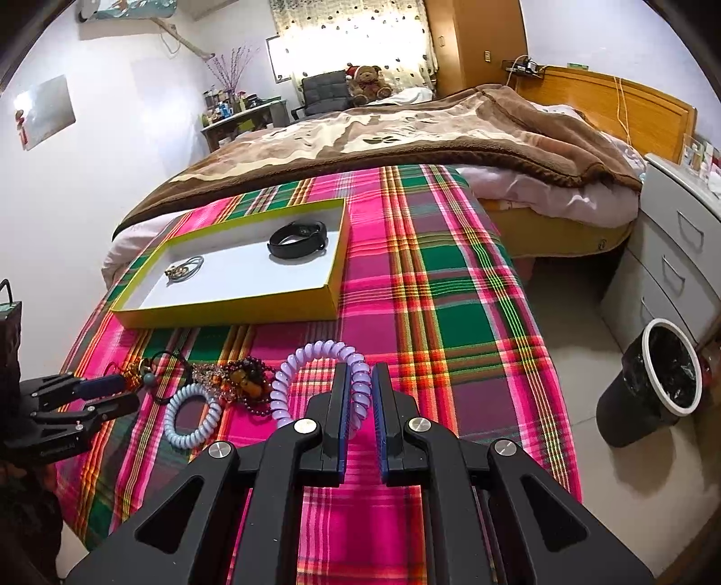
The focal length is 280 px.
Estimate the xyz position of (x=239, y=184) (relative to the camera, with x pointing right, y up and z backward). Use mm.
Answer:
(-290, 288, -589)

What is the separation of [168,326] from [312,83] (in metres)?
2.64

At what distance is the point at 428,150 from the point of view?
0.51 metres

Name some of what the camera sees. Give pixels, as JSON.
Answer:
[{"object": "grey cord bracelet", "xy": [184, 269]}, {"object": "black wristband", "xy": [298, 240]}, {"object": "dark bead bracelet", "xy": [250, 380]}, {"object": "pale blue coil band", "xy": [192, 421]}, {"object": "purple coil band", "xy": [316, 374]}, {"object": "black bin", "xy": [654, 383]}]

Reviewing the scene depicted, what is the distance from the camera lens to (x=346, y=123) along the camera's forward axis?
117.7cm

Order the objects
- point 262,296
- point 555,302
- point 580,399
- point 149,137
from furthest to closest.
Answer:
point 149,137 → point 555,302 → point 580,399 → point 262,296

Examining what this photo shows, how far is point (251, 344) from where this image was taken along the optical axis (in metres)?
0.21

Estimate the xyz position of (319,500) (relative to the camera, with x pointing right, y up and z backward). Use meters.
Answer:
(-0.021, -0.105, -0.119)

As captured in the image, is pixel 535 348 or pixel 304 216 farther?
pixel 304 216

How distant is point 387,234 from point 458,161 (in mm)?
363

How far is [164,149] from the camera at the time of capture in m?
1.48

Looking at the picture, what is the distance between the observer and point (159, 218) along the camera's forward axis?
61.6cm

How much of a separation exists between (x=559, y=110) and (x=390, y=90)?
156.6cm

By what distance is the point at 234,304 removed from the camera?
0.656ft

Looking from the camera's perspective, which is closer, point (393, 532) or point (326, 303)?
point (393, 532)

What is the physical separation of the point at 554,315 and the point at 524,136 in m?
0.62

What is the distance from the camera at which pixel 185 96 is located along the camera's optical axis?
61.27 inches

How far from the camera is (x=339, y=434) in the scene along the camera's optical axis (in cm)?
7.7
